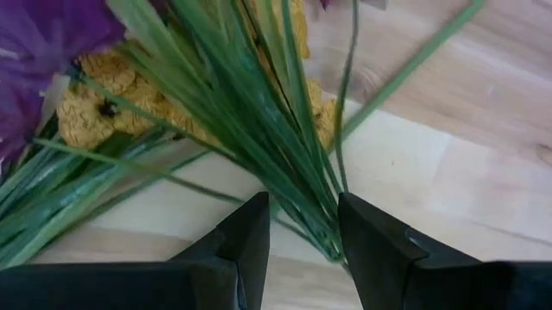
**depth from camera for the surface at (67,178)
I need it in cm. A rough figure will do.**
11 cm

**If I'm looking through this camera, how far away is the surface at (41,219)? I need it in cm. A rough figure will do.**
11 cm

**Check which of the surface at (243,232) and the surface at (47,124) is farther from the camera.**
the surface at (47,124)

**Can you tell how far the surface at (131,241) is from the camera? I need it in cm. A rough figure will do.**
14 cm

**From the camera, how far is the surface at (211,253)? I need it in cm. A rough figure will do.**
6 cm

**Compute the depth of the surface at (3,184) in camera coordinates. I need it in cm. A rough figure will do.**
11 cm

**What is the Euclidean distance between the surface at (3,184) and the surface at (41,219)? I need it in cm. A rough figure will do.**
2 cm

